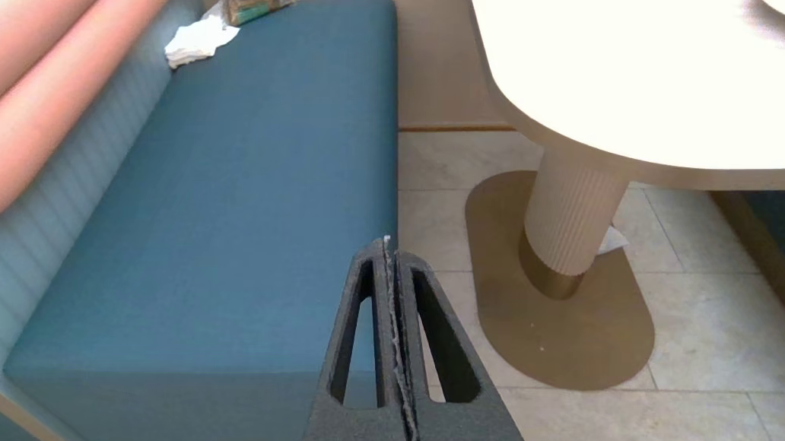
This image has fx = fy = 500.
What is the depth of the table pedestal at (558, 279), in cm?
104.5
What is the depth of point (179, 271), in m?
0.69
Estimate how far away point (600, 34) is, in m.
0.49
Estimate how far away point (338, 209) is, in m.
0.75
